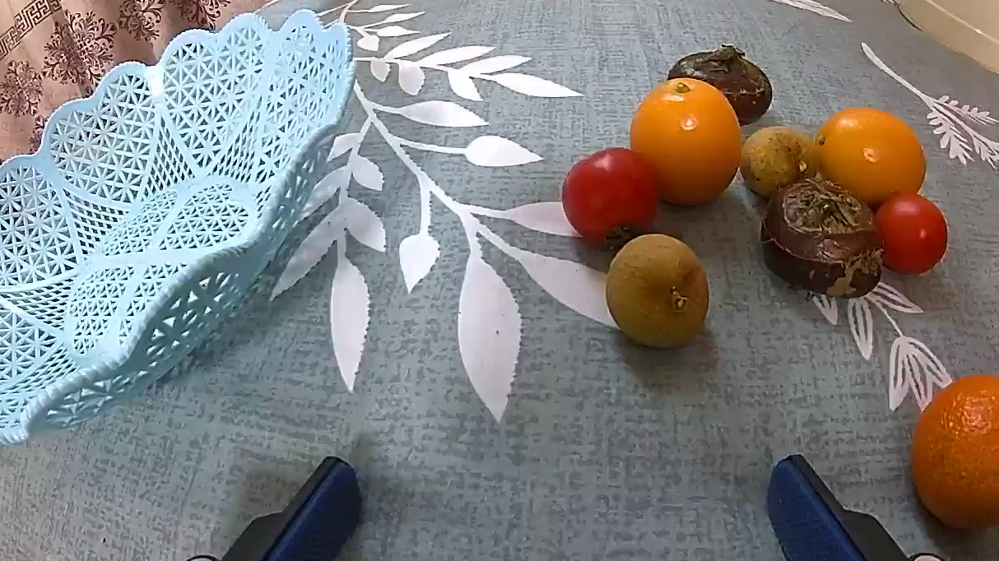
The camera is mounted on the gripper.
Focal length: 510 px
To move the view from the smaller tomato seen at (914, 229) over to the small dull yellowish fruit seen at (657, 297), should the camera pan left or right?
left

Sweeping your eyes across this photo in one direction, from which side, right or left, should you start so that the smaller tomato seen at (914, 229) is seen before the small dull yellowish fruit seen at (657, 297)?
right

